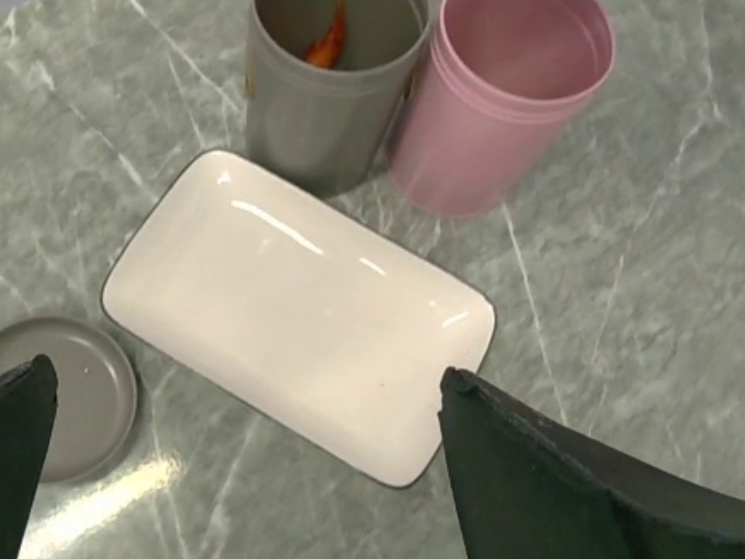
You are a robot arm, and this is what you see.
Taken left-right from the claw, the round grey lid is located 12 centimeters to the left.
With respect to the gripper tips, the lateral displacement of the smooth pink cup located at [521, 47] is 17 centimeters to the right.
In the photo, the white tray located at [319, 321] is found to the right of the gripper.
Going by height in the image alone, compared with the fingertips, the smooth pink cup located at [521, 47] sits higher.
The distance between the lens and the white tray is 48 centimeters.
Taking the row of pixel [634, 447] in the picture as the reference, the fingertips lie above it.
